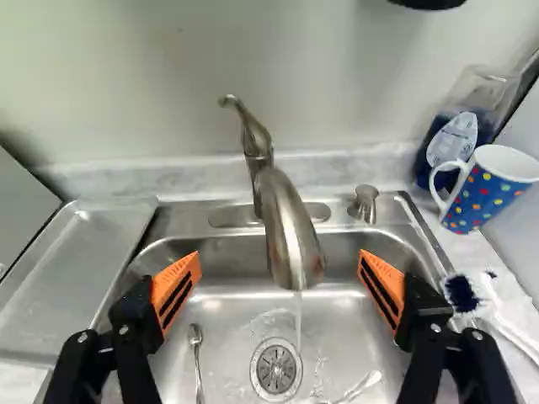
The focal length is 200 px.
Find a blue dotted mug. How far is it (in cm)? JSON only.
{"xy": [498, 172], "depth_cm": 25.7}
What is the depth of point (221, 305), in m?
0.47
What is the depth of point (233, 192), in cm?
45.3
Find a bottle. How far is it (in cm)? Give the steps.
Location: (466, 124)
Opposite edges: (438, 112), (488, 142)
Size in pixels = √((488 - 438)² + (142 - 112)²) = 58 px
Actual size ≈ 8.9 cm
Distance = focal length × actual size / size in pixels = 200 × 8.9 / 58 = 30.7 cm
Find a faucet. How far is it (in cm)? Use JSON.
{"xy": [296, 258], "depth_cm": 15.8}
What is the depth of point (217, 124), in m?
0.38
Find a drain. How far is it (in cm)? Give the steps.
Location: (275, 361)
Opposite edges: (250, 369), (301, 369)
Size in pixels = 301 - 250 = 51 px
Actual size ≈ 10.7 cm
Distance = focal length × actual size / size in pixels = 200 × 10.7 / 51 = 42.0 cm
